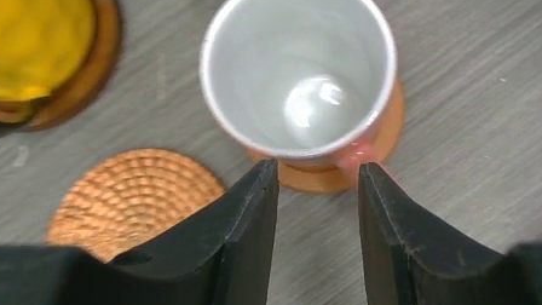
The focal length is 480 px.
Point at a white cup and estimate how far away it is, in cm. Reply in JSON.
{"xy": [275, 35], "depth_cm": 19.7}
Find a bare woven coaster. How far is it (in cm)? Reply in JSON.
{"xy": [140, 193], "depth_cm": 25.2}
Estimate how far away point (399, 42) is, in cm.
26.1
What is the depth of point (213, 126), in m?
0.261
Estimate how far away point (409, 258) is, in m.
0.073
